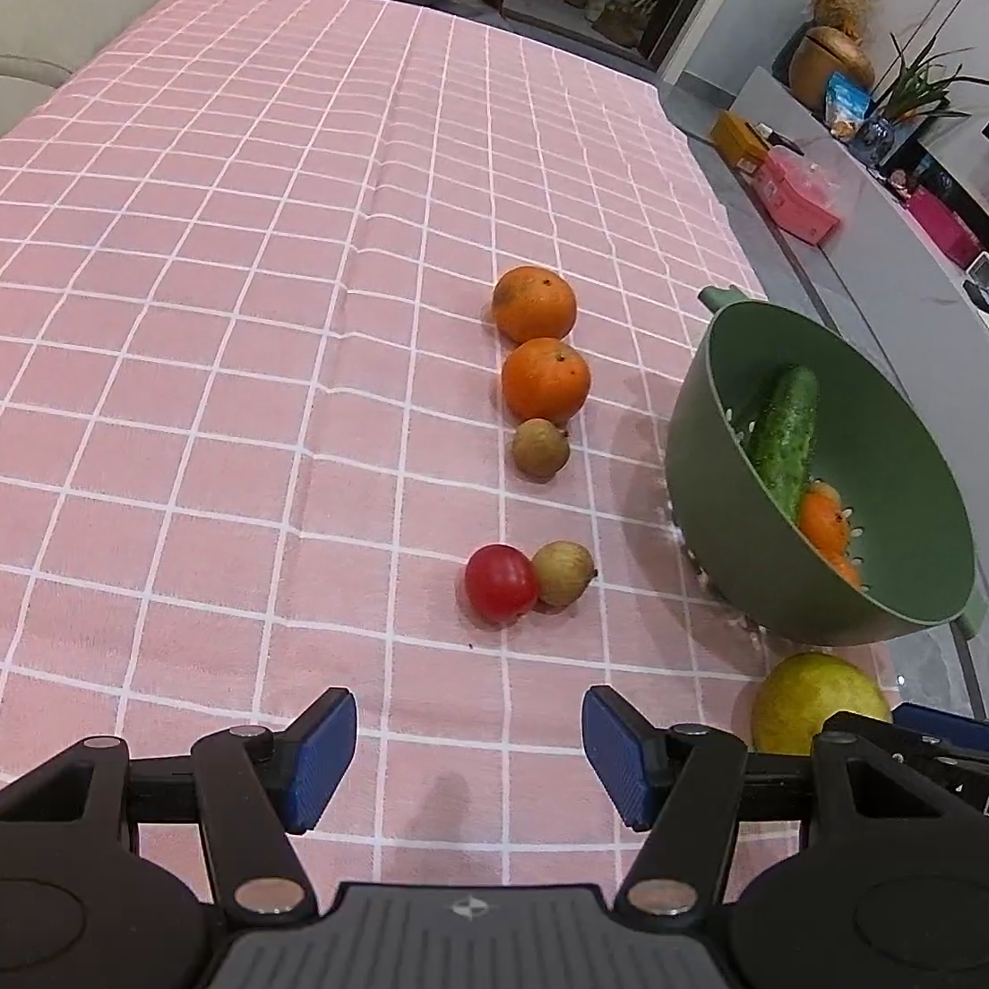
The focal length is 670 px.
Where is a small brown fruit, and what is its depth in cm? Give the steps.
Position in the image: (562, 564)
Endpoints: (558, 541), (572, 603)
Span in pixels = sqrt((572 - 558)^2 + (603 - 541)^2) = 64 px
True span ≈ 2.6 cm
Distance = focal length * true span / span in pixels = 670 * 2.6 / 64 = 27.2 cm
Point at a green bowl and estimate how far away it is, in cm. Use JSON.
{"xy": [875, 451], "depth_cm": 36.1}
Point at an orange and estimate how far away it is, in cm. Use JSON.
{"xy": [532, 302], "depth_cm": 33.5}
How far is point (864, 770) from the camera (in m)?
0.083
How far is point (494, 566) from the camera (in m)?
0.259
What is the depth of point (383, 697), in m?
0.239
